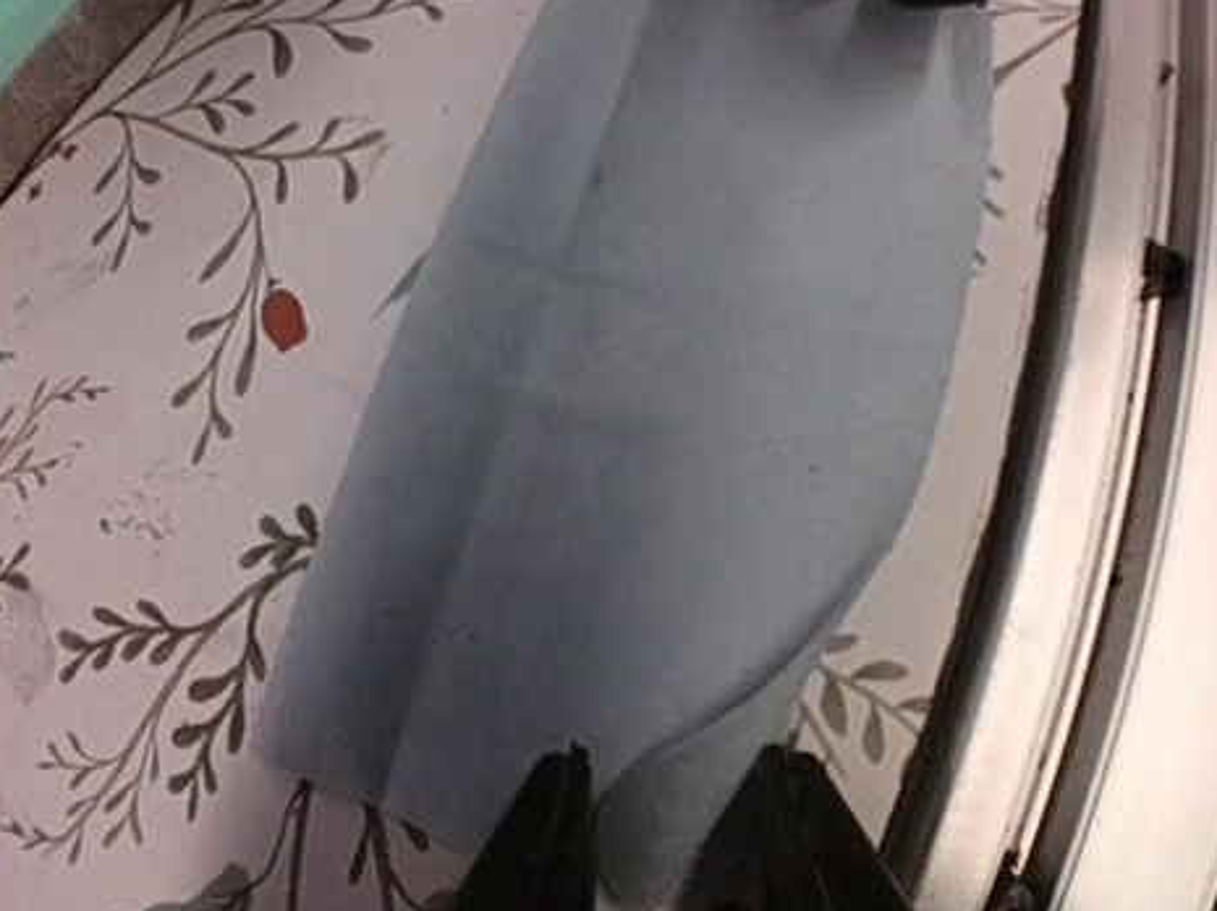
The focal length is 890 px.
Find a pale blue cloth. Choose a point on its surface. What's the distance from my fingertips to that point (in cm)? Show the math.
Where the fingertips would meet: pixel (678, 789), depth ≈ 9.4 cm
Pale blue cloth: pixel (639, 456), depth ≈ 11.1 cm
Ahead = object depth - fingertip depth = 11.1 - 9.4 = 1.7 cm
Right of the fingertips ≈ -0.5 cm
Down from the fingertips ≈ -3.7 cm
Distance = sqrt(ahead^2 + right^2 + down^2) = sqrt(1.7^2 + (-0.5)^2 + (-3.7)^2) = 4.1 cm
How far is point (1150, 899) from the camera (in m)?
0.084
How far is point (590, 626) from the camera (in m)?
0.105
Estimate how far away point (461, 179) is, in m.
0.127
